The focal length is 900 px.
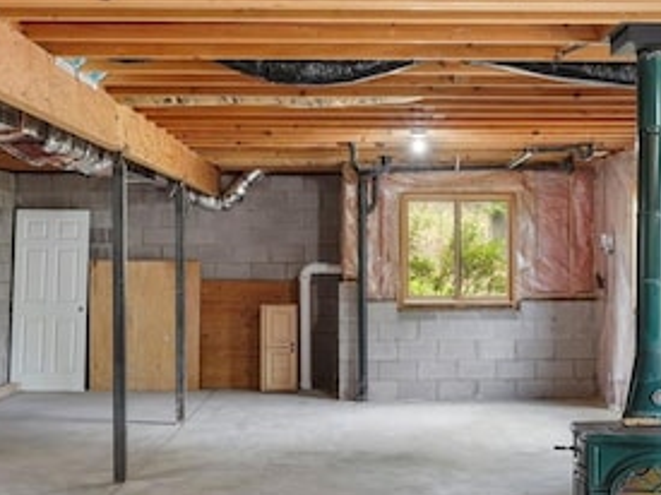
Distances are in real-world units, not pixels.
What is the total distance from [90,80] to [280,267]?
196 inches

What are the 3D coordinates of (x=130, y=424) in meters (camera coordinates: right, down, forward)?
(-1.60, 1.44, 7.36)

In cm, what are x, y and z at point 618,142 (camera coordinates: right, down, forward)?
(242, -87, 741)

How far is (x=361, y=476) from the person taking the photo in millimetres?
5584

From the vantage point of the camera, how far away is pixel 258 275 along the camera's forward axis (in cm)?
950

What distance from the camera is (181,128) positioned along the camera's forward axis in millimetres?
6564

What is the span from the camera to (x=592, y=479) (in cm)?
334

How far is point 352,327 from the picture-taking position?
28.9 feet

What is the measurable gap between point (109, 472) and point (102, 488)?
16.7 inches

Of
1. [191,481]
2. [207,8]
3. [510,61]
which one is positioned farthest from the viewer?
[191,481]

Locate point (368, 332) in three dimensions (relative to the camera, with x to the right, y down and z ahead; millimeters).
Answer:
(387, 840, 8755)

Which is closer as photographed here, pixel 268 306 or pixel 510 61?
pixel 510 61

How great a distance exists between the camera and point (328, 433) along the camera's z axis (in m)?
7.00

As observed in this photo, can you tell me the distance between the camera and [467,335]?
8692mm

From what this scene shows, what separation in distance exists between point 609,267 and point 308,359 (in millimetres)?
3183

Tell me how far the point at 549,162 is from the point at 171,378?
4364 millimetres

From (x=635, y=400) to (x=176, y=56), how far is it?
2.48 m

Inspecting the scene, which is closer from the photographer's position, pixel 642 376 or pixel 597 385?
pixel 642 376

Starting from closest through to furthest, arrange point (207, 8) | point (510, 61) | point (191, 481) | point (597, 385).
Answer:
point (207, 8), point (510, 61), point (191, 481), point (597, 385)

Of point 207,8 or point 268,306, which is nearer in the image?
point 207,8

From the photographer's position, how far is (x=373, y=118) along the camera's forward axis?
6.10m

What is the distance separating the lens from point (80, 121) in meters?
4.55

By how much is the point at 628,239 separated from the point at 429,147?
1896mm
